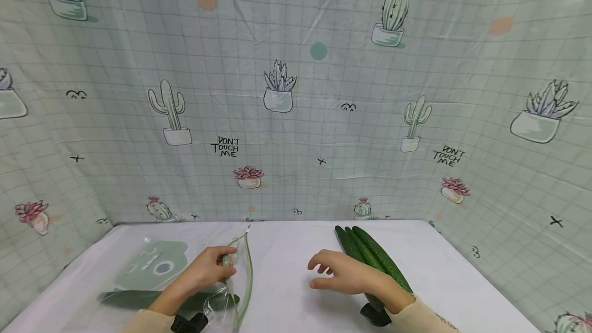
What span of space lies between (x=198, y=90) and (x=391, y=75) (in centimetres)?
43.8

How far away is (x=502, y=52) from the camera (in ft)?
1.617

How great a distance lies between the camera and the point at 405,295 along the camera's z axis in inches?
14.60

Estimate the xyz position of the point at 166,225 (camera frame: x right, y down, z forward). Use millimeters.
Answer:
(-371, 191, 665)

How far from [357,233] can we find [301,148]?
0.329 metres

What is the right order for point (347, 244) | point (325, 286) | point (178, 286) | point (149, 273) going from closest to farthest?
point (178, 286) → point (325, 286) → point (149, 273) → point (347, 244)

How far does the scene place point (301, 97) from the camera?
0.540 metres

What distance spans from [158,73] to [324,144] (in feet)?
1.358

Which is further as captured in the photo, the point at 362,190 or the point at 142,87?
the point at 362,190

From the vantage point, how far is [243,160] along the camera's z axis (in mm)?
603

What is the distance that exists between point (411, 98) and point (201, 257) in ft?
2.024

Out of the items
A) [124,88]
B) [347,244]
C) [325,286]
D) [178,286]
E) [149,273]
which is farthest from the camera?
[347,244]

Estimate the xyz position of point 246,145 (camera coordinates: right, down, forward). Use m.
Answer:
(-0.120, -0.062, 0.583)

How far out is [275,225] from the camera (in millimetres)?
711

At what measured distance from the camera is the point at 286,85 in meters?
0.520

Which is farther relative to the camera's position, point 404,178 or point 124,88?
point 404,178

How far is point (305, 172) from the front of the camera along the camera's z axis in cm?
64.7

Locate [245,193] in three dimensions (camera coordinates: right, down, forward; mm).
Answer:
(-140, 87, 663)

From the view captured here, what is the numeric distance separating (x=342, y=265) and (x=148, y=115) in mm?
538

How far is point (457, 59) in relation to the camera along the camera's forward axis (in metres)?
0.518

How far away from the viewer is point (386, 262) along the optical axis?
55.7cm

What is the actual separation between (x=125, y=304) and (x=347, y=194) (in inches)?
22.95

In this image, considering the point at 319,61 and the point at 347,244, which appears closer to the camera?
the point at 319,61
